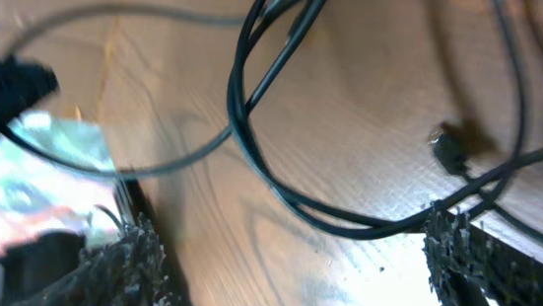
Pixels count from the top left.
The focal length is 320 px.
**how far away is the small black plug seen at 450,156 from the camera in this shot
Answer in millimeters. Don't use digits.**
one hundred sixty-nine millimetres

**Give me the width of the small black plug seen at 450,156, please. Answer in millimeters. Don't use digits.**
fifteen millimetres

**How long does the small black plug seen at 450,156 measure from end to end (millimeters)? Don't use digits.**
twenty-six millimetres

